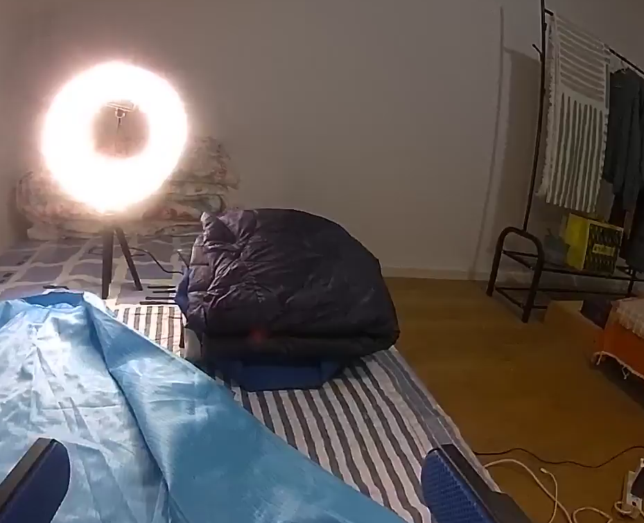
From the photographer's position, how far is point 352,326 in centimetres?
59.4

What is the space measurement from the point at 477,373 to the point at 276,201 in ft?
3.815

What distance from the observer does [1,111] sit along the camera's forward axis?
1076mm

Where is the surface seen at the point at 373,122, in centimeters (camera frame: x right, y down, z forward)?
(26.3, -66.8, 197.8)

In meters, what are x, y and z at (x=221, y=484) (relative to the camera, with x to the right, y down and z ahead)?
(-0.095, 0.222, 0.374)

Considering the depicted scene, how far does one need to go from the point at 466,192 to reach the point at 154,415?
214.5 centimetres

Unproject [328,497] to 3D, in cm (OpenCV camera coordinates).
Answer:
(1.4, 23.0, 37.5)

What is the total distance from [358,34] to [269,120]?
1.986 ft

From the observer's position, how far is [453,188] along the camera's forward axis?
2220 mm

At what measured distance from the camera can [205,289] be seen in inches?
23.19

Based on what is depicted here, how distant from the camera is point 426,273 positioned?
229.9 centimetres

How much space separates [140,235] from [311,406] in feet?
2.800

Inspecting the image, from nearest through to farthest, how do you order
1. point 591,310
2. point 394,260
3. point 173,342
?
point 173,342, point 591,310, point 394,260

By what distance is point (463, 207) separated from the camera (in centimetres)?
227.8

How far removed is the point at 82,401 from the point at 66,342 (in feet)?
0.513

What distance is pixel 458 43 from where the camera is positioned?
1.942 metres

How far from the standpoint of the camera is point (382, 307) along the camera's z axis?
0.616 metres

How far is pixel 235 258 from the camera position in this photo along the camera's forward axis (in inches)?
24.72

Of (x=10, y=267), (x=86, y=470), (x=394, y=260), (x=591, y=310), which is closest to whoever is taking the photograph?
(x=86, y=470)

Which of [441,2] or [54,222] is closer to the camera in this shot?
[54,222]

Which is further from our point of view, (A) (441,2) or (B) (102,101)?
(A) (441,2)

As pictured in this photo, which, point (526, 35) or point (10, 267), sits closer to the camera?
point (10, 267)

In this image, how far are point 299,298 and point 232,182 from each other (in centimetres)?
101.3
